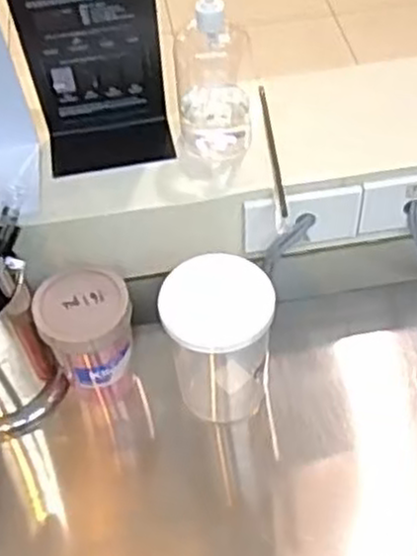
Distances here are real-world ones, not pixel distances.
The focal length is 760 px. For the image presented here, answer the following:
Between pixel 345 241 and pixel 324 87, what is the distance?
0.187m

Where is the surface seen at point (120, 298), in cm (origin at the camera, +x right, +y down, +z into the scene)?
(-8.1, 1.8, 69.4)

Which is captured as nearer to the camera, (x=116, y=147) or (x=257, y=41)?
(x=116, y=147)

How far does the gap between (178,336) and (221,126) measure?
23.2cm

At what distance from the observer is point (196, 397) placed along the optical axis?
2.538ft

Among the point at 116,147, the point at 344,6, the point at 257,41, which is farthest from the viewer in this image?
the point at 344,6

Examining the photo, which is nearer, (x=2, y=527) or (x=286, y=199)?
(x=286, y=199)

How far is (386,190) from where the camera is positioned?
2.495ft

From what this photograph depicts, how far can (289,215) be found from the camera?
0.738 m

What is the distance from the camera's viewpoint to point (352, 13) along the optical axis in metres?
2.664

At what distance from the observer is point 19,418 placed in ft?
2.606

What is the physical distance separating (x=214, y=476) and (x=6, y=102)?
0.515 meters

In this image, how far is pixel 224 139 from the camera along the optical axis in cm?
77.4

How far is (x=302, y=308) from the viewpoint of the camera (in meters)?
0.885

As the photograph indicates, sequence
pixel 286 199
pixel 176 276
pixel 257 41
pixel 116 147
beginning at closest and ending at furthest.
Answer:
pixel 176 276
pixel 286 199
pixel 116 147
pixel 257 41

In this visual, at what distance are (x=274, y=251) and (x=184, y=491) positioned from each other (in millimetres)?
312

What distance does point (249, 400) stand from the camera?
771mm

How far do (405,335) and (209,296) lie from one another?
253mm

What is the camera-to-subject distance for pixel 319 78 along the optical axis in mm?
868

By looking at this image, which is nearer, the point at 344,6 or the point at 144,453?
the point at 144,453

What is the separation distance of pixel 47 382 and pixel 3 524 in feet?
0.744

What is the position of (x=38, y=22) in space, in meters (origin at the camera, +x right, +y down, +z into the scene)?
(-0.148, -0.222, 0.657)

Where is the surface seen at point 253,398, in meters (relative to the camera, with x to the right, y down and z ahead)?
(0.046, 0.122, 0.772)
